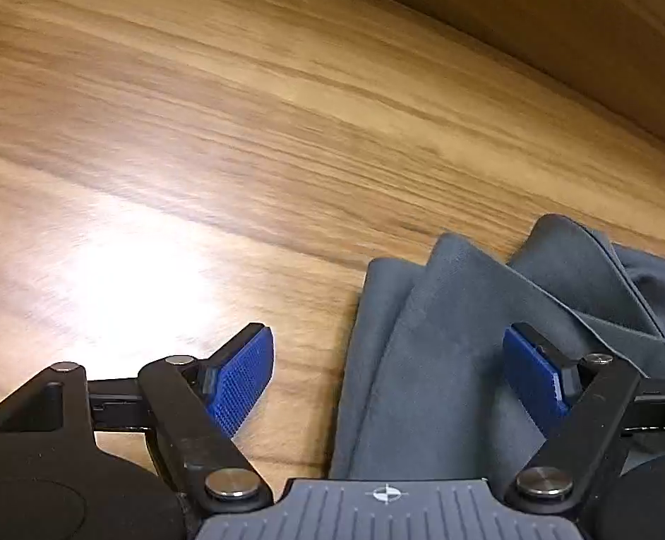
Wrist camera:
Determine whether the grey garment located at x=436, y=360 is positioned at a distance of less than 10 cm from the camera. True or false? False.
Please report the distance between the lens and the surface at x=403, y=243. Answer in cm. Around 22.8 cm.
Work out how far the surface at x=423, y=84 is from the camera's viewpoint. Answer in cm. Around 27.2 cm.
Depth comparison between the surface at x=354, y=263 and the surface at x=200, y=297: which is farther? The surface at x=354, y=263.
